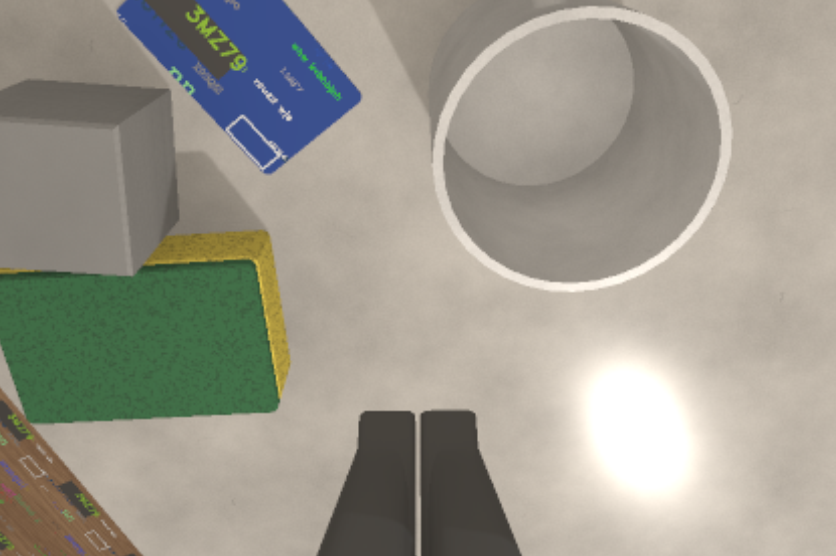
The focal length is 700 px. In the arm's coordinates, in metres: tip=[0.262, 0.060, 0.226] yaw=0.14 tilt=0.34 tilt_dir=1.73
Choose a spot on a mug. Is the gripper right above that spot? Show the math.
Mug: at (571, 121)
Going straight down, the gripper lands at: (418, 138)
Gap right in the picture ≈ 0.062 m
Gap up in the picture ≈ 0.008 m
Picture right, in the arm's axes = (cos(yaw), sin(yaw)) = (cos(0.14), sin(0.14)) = (0.990, 0.140)
Picture up, in the arm's axes = (-sin(yaw), cos(yaw)) = (-0.140, 0.990)
Move = gap right × picture right + gap up × picture up = 0.062 × (0.990, 0.140) + 0.008 × (-0.140, 0.990) = (0.060, 0.017) m
Goal = tip + move = (0.262, 0.060) + (0.060, 0.017) = (0.322, 0.077) m
Length of the move = √(0.060² + 0.017²) = 0.062 m
Lined up (within 0.02 m)? 0.062 ≥ 0.02, so no
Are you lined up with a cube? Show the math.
Cube: at (67, 176)
Going straight down, the gripper lands at: (418, 138)
Gap right in the picture ≈ -0.119 m
Gap up in the picture ≈ 0.004 m
Picture right, in the arm's axes = (cos(yaw), sin(yaw)) = (cos(0.14), sin(0.14)) = (0.990, 0.140)
Picture up, in the arm's axes = (-sin(yaw), cos(yaw)) = (-0.140, 0.990)
Move = gap right × picture right + gap up × picture up = -0.119 × (0.990, 0.140) + 0.004 × (-0.140, 0.990) = (-0.118, -0.013) m
Goal = tip + move = (0.262, 0.060) + (-0.118, -0.013) = (0.144, 0.047) m
Length of the move = √((-0.118)² + (-0.013)²) = 0.119 m
Lined up (within 0.02 m)? 0.119 ≥ 0.02, so no
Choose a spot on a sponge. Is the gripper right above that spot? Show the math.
Sponge: at (148, 333)
Going straight down, the gripper lands at: (418, 138)
Gap right in the picture ≈ -0.110 m
Gap up in the picture ≈ -0.071 m
Picture right, in the arm's axes = (cos(yaw), sin(yaw)) = (cos(0.14), sin(0.14)) = (0.990, 0.140)
Picture up, in the arm's axes = (-sin(yaw), cos(yaw)) = (-0.140, 0.990)
Move = gap right × picture right + gap up × picture up = -0.110 × (0.990, 0.140) + (-0.071) × (-0.140, 0.990) = (-0.099, -0.086) m
Goal = tip + move = (0.262, 0.060) + (-0.099, -0.086) = (0.163, -0.026) m
Length of the move = √((-0.099)² + (-0.086)²) = 0.131 m
Lined up (within 0.02 m)? 0.131 ≥ 0.02, so no
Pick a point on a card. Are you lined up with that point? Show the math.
Card: at (238, 49)
Going straight down, the gripper lands at: (418, 138)
Gap right in the picture ≈ -0.070 m
Gap up in the picture ≈ 0.037 m
Picture right, in the arm's axes = (cos(yaw), sin(yaw)) = (cos(0.14), sin(0.14)) = (0.990, 0.140)
Picture up, in the arm's axes = (-sin(yaw), cos(yaw)) = (-0.140, 0.990)
Move = gap right × picture right + gap up × picture up = -0.070 × (0.990, 0.140) + 0.037 × (-0.140, 0.990) = (-0.074, 0.027) m
Goal = tip + move = (0.262, 0.060) + (-0.074, 0.027) = (0.188, 0.087) m
Length of the move = √((-0.074)² + 0.027²) = 0.079 m
Lined up (within 0.02 m)? 0.079 ≥ 0.02, so no
